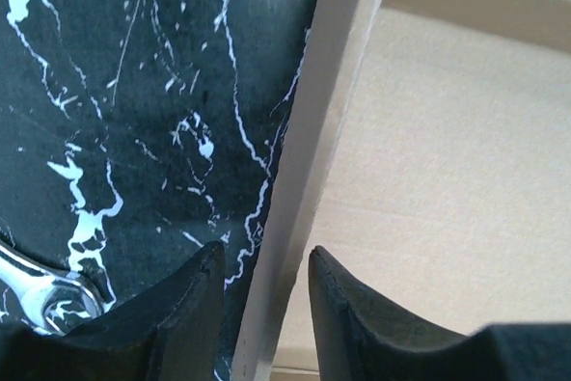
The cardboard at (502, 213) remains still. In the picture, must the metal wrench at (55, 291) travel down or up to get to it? up
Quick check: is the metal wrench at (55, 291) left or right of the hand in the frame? left
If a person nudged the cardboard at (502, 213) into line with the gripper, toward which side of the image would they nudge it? left
